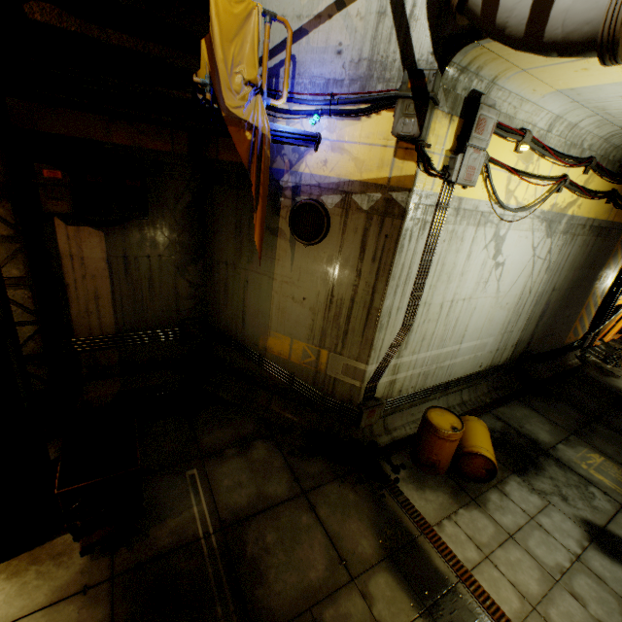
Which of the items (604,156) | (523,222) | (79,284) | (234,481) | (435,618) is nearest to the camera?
(435,618)

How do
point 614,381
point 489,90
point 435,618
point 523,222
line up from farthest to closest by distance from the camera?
point 614,381 > point 523,222 > point 489,90 > point 435,618

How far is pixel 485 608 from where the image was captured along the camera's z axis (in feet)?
14.7

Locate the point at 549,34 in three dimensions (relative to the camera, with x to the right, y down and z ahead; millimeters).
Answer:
(2075, -2405, 2705)

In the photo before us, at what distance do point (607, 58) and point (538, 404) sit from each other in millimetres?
9620

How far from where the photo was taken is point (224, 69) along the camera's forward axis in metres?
4.34

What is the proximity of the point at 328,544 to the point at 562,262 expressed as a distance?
9257 millimetres

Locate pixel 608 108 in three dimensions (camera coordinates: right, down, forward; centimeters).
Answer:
(525, -357, 548)

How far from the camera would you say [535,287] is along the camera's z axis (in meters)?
8.50

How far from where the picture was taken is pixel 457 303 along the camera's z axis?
691 centimetres

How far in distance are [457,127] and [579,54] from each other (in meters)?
2.27

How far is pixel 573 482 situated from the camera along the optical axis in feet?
22.5

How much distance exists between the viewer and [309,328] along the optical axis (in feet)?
21.4

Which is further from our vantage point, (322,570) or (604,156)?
(604,156)

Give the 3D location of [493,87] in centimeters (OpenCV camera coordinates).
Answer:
(280, -343, 479)

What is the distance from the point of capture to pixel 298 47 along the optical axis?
497 centimetres

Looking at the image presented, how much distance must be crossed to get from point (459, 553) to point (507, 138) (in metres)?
7.17

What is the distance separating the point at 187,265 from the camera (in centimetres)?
705

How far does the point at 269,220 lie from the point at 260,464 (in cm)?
484

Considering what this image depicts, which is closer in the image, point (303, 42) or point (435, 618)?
point (435, 618)

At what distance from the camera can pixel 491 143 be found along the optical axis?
5.37 metres

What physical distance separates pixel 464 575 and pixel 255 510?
345cm

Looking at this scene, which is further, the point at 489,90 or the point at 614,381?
the point at 614,381
